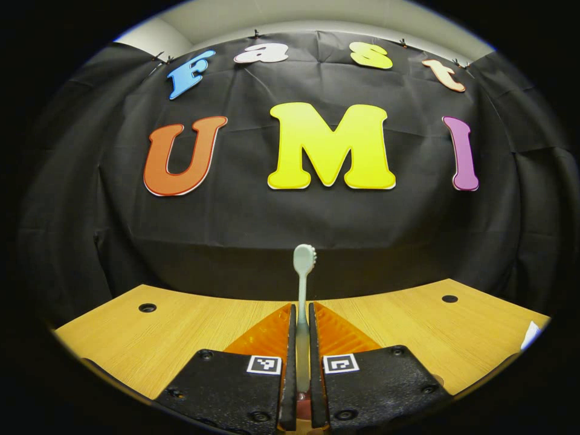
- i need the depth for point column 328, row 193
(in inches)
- Around 19 inches
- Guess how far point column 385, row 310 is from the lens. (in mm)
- Around 368 millimeters
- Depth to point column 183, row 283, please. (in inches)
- Around 18 inches
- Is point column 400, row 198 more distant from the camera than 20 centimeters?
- Yes
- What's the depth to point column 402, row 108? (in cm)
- Around 48 centimeters
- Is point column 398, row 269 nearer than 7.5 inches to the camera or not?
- No
